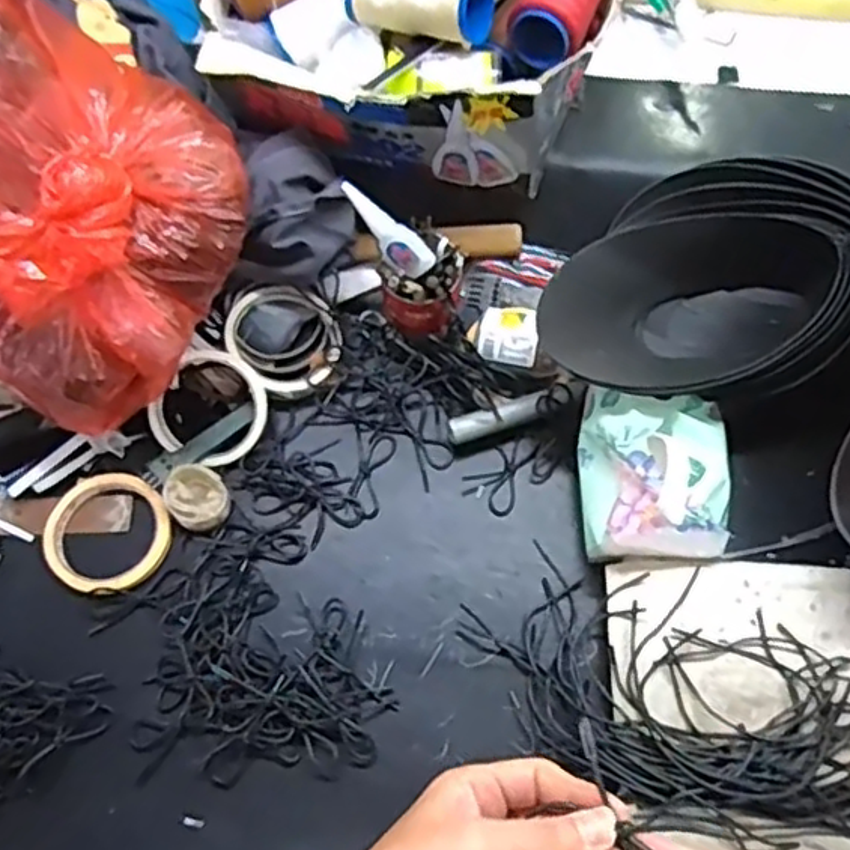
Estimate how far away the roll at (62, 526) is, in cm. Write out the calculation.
Edge pixels: (41, 535), (172, 535)
True size ≈ 10.2 cm
Size in pixels = 172 − 41 = 131 px
Focal length ≈ 850 px
Depth = focal length × true size / size in pixels = 850 × 10.2 / 131 = 66.2 cm
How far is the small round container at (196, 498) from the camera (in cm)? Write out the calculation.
Edge pixels: (196, 463), (196, 533)
True size ≈ 5.5 cm
Size in pixels = 533 − 463 = 70 px
Depth = focal length × true size / size in pixels = 850 × 5.5 / 70 = 66.8 cm
